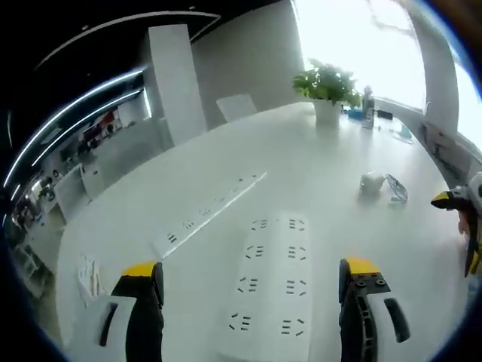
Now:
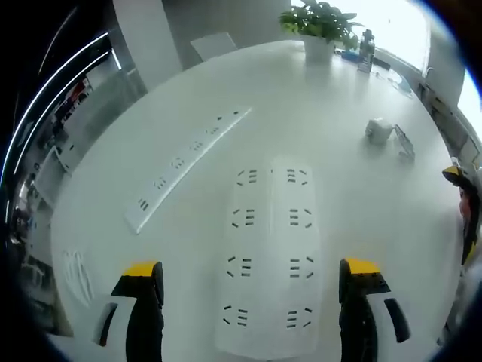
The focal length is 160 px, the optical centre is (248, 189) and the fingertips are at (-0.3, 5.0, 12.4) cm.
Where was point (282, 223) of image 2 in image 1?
[283, 256]
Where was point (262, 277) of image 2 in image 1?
[264, 292]
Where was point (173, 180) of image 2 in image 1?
[200, 223]
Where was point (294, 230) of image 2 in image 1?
[291, 261]
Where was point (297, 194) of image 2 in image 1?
[295, 236]
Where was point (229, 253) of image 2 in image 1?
[241, 275]
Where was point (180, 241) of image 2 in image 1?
[201, 269]
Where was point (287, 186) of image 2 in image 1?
[288, 231]
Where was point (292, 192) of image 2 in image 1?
[292, 235]
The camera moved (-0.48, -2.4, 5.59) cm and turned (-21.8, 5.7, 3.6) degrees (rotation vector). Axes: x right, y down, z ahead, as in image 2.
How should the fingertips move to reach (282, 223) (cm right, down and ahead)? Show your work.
Match in image 1: (283, 256)
Lens distortion: too large to triangulate
Depth by eye ≈ 13.6 cm
Right of the camera ≈ 3.1 cm
Down from the camera ≈ 3.0 cm
Offset = (right, down, depth) - fingertips = (3.1, 3.0, 13.6) - (-0.3, 5.0, 12.4) = (3.4, -2.0, 1.2) cm
Between the fingers? no
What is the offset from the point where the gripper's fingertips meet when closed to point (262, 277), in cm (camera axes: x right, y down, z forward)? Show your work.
Match in image 1: (264, 292)
Lens distortion: too large to triangulate
Depth by eye ≈ 11.3 cm
Right of the camera ≈ 1.1 cm
Down from the camera ≈ 6.9 cm
Offset = (right, down, depth) - fingertips = (1.1, 6.9, 11.3) - (-0.3, 5.0, 12.4) = (1.4, 1.9, -1.1) cm
Between the fingers? no
